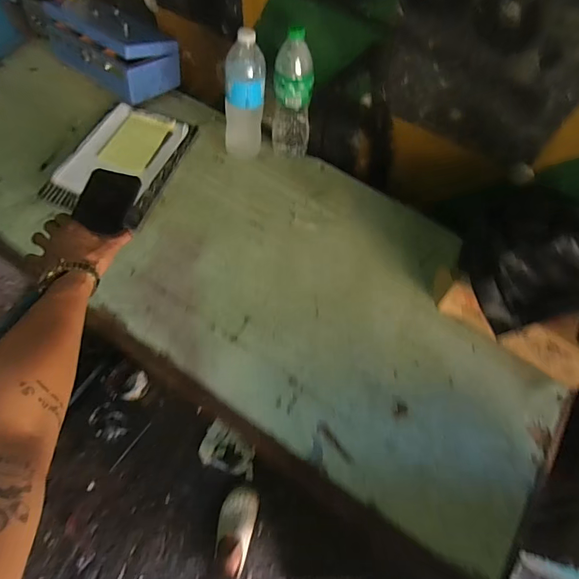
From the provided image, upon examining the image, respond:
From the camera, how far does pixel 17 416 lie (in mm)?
308

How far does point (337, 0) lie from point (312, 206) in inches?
14.08

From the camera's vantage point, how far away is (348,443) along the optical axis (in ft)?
2.119

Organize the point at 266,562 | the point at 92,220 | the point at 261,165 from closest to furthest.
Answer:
the point at 92,220, the point at 261,165, the point at 266,562

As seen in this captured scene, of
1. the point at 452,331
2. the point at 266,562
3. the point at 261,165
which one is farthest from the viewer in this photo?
the point at 266,562

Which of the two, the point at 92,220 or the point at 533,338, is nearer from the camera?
the point at 92,220

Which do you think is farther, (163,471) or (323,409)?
(163,471)

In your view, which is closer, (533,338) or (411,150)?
(533,338)

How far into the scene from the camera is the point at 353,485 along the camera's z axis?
0.627 m

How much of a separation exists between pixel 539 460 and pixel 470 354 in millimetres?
202

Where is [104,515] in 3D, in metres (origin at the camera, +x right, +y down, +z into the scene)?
(-0.597, 0.726, 1.238)

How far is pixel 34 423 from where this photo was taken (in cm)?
32.1

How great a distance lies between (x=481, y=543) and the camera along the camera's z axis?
60.0 centimetres

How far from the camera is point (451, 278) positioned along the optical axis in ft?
2.235

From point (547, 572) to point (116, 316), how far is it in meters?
1.256

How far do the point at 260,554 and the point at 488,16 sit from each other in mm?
1418

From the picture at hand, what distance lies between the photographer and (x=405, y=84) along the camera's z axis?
2.237 ft

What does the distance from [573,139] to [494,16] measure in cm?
21.7

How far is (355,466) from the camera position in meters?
0.635

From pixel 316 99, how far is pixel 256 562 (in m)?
1.307

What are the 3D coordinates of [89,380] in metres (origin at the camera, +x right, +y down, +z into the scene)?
(-0.667, 0.304, 1.285)

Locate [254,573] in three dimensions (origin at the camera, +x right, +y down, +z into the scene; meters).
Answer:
(-0.107, 0.867, 1.175)

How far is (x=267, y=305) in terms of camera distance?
73.1 centimetres
